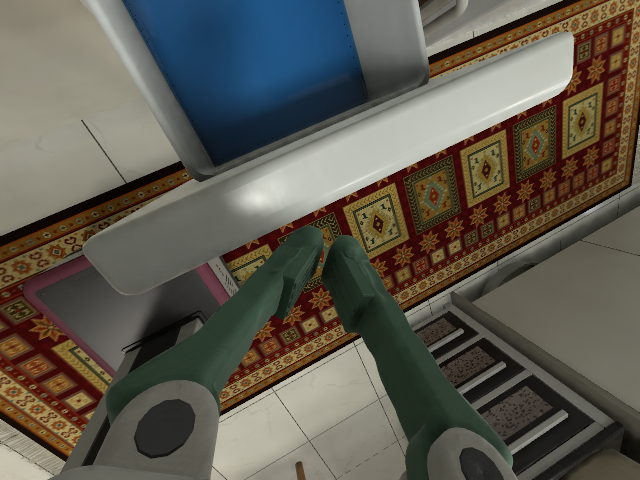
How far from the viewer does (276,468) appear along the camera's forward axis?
1.38 metres

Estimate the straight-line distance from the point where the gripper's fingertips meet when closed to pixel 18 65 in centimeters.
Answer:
51.8

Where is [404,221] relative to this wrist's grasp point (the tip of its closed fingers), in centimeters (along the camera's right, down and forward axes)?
(36.2, -8.7, 97.5)

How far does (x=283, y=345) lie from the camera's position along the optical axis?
113.4 centimetres

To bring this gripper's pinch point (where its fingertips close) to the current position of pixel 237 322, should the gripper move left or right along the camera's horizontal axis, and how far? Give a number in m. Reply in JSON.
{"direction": "left", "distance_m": 0.025}

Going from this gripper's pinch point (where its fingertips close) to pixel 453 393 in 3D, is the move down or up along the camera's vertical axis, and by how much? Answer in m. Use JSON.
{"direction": "down", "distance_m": 0.036}

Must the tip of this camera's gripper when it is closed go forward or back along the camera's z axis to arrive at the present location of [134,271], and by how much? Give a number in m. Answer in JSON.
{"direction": "back", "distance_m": 0.056}

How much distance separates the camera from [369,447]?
154.8 centimetres

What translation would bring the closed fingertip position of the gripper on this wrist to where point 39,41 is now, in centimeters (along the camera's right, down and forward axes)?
(-35.0, -25.4, 18.5)

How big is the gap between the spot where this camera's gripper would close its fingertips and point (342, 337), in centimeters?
117.4

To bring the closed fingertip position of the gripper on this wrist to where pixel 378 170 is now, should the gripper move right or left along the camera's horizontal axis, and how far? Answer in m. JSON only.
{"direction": "right", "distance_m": 0.020}

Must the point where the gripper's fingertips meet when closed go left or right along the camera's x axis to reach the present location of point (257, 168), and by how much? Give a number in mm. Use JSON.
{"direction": "left", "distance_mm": 21}

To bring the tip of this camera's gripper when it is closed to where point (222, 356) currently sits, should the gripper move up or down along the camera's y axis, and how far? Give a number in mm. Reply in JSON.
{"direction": "down", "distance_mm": 22}

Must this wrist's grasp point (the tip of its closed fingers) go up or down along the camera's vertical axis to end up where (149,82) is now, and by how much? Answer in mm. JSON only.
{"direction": "up", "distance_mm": 73}

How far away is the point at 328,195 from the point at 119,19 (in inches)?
4.72

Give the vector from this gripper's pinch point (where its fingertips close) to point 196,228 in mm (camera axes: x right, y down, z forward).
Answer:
(-40, -11, -55)

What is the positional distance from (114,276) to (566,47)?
7.02 inches

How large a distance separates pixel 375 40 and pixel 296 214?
0.13 metres

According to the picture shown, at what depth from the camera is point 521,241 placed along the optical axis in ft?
4.45

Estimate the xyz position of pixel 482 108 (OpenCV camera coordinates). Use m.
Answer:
(0.060, -0.049, 0.096)
